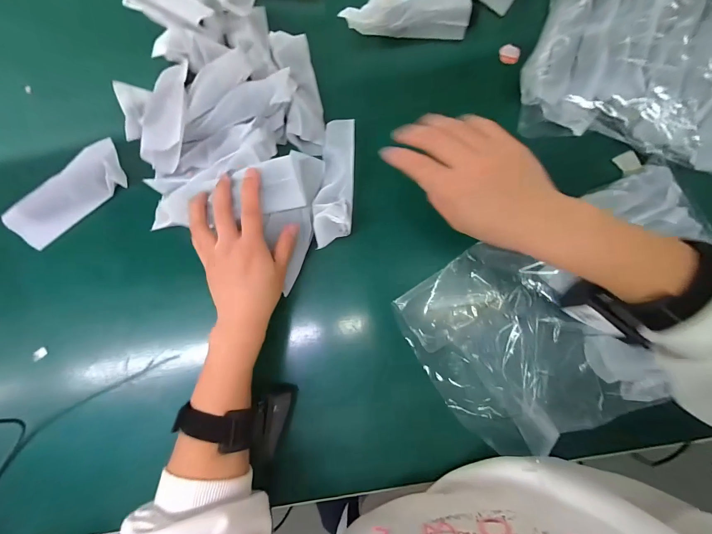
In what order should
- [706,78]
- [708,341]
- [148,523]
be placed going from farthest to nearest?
[706,78]
[148,523]
[708,341]

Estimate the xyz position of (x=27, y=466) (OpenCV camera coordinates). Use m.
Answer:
(-0.402, 0.244, 0.369)

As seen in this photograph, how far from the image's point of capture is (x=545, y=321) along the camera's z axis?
0.328 metres

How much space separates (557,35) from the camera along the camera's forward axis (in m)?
0.308

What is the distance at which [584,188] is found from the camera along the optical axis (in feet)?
1.248

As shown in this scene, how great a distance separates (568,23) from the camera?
0.302 m

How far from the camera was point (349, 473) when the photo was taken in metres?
0.377

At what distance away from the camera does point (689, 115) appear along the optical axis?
28.2 cm

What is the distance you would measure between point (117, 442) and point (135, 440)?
2.1 centimetres

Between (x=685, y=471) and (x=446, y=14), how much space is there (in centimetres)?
55.9

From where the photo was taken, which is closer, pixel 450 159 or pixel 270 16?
pixel 450 159

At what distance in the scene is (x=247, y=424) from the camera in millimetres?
294

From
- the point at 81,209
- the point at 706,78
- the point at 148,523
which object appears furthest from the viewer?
the point at 81,209

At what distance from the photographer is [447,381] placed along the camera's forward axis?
0.339 m

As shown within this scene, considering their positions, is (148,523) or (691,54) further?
(691,54)

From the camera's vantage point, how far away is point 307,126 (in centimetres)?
34.6

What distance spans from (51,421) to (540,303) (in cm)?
60.5

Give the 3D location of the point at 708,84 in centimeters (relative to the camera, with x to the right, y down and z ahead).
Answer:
(32.4, -16.8, 27.7)

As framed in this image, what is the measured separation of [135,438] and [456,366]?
0.454 m

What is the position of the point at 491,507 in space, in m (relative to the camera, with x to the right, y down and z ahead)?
(0.124, 0.220, 0.276)

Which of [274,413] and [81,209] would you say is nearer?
[274,413]

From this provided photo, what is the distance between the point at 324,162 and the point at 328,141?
0.080ft

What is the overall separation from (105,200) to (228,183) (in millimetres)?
190
